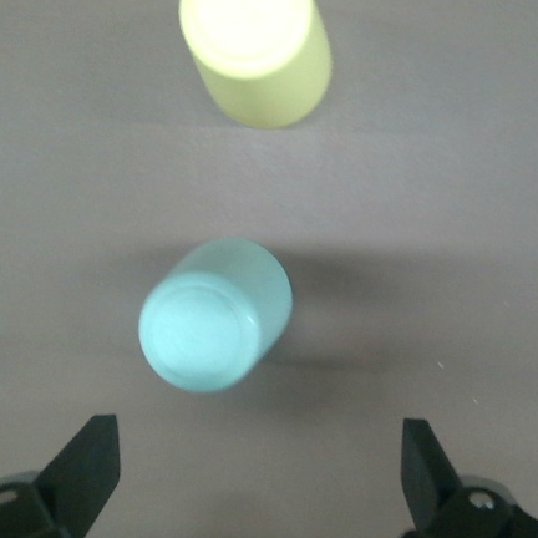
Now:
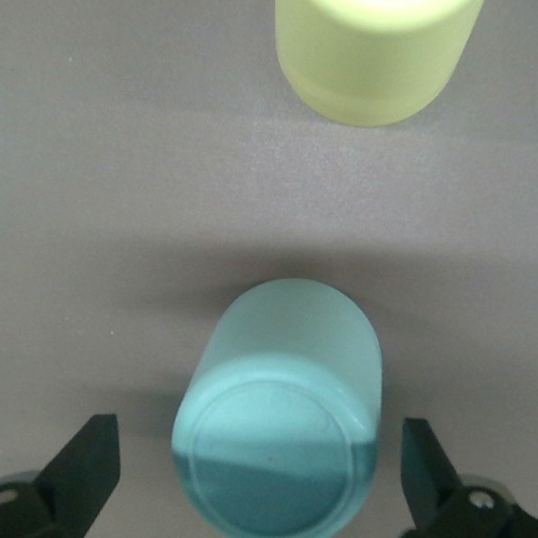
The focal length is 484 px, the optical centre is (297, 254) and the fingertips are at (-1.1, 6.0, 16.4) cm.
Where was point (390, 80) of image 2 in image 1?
[269, 103]
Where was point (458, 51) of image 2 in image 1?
[320, 76]
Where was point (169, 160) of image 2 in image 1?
[134, 159]
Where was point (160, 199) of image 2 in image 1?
[129, 188]
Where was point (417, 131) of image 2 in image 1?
[304, 129]
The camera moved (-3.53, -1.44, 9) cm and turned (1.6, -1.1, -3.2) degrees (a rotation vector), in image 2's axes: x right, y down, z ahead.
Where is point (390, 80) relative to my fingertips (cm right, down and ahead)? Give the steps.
In image 1: (269, 103)
Lens distortion: small
With the camera's turn undone = (269, 103) rotated by (-1.6, 1.1, 3.2) degrees = (287, 117)
Shift in x = 287 - 390 = -103 px
Pixels from centre = 287 - 297 = -10 px
Depth = (focal length × move right - pixels from centre × move ahead) / shift = (484 × (-3.53) - (-10) × 9) / (-103) = (-1708.52 - (-90)) / (-103) = -1618.52 / (-103) = 15.7 cm
Right of the camera = (x - centre x) × depth / focal length = (390 - 297) × 15.7 / 484 = 3.0 cm
Down from the camera = (y - centre y) × depth / focal length = (80 - 254) × 15.7 / 484 = -5.6 cm
From the fingertips = (right, down, depth) - fingertips = (3.0, -5.6, 15.7) - (-1.1, 6.0, 16.4) = (4.1, -11.6, -0.7) cm
Would closing now pinch that exact spot? no
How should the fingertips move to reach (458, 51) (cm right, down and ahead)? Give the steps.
In image 1: (320, 76)
Lens distortion: small
With the camera's turn undone = (320, 76) rotated by (-1.6, 1.1, 3.2) degrees = (338, 93)
Shift in x = 338 - 458 = -120 px
Pixels from centre = 338 - 297 = 41 px
Depth = (focal length × move right - pixels from centre × move ahead) / shift = (484 × (-3.53) - 41 × 9) / (-120) = (-1708.52 - 369) / (-120) = -2077.52 / (-120) = 17.3 cm
Right of the camera = (x - centre x) × depth / focal length = (458 - 297) × 17.3 / 484 = 5.8 cm
Down from the camera = (y - centre y) × depth / focal length = (51 - 254) × 17.3 / 484 = -7.3 cm
From the fingertips = (right, down, depth) - fingertips = (5.8, -7.3, 17.3) - (-1.1, 6.0, 16.4) = (6.9, -13.3, 0.9) cm
Would closing now pinch that exact spot? no
